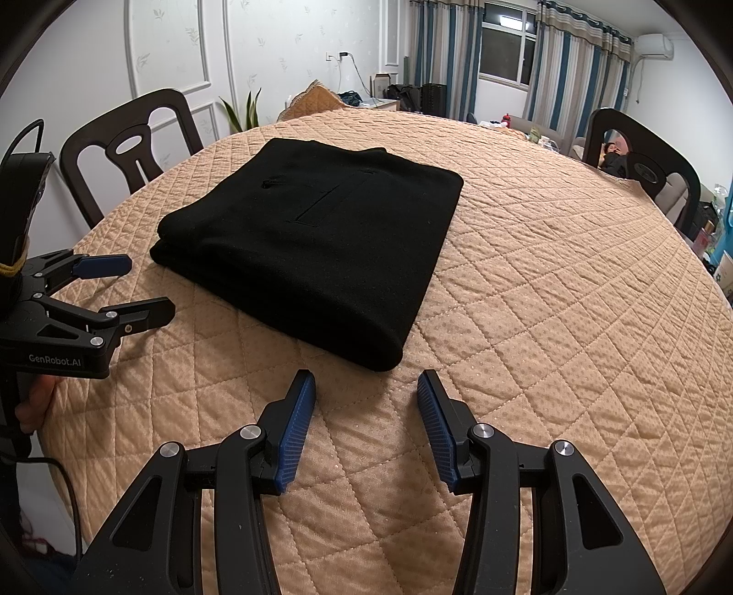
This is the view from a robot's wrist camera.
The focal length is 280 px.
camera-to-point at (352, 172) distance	221mm.
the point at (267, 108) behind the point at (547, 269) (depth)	1344mm.
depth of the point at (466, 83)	2862mm.
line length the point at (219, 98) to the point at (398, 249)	1790mm.
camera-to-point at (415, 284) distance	139mm.
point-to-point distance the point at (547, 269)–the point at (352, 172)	177mm.
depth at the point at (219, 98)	1159mm.
